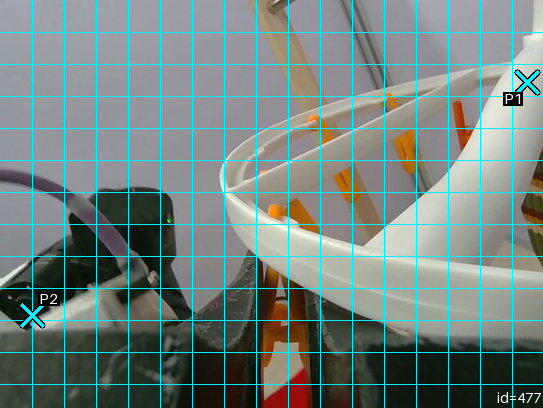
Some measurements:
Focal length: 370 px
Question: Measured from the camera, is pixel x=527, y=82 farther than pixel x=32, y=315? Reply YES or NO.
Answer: NO

